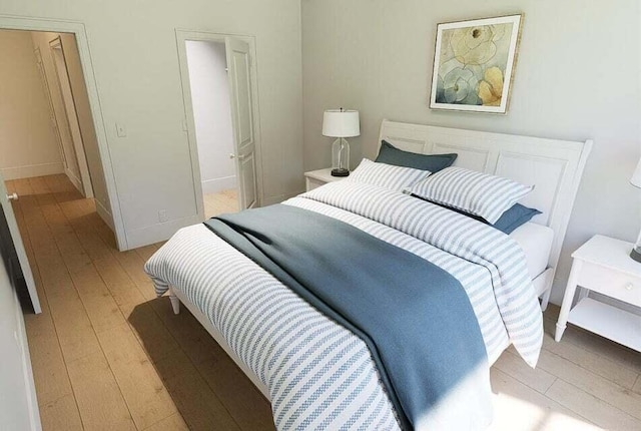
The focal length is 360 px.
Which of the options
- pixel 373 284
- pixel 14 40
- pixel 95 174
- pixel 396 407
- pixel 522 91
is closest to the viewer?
pixel 396 407

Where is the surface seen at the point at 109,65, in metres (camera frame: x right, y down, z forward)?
(-1.71, -1.21, 2.96)

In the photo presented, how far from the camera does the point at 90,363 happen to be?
208 centimetres

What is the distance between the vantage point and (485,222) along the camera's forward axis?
2.18m

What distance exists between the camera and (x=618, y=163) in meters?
2.15

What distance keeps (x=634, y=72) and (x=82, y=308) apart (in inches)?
147

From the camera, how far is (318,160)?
4238 millimetres

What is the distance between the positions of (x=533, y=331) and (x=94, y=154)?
3.90 m

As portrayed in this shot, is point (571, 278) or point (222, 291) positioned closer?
point (222, 291)

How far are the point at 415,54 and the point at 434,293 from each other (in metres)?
2.20

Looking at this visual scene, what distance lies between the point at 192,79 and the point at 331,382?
442 centimetres

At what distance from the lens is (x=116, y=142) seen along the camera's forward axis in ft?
10.3

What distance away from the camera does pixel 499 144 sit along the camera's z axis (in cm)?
256

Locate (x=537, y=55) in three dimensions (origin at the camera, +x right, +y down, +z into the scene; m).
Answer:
(1.39, -1.02, 2.33)

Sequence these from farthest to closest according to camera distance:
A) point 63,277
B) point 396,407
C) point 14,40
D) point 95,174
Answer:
point 14,40 → point 95,174 → point 63,277 → point 396,407

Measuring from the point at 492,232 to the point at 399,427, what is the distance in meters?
1.13

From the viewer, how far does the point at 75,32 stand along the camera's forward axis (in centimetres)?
277

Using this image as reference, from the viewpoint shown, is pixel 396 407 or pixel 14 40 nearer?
pixel 396 407

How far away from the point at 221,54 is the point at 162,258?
3435 mm

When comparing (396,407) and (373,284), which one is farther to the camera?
(373,284)

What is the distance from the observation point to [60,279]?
9.59 ft

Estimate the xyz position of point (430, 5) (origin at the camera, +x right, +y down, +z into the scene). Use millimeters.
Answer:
(842, -1610, 2801)

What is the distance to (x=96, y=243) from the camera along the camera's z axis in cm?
353
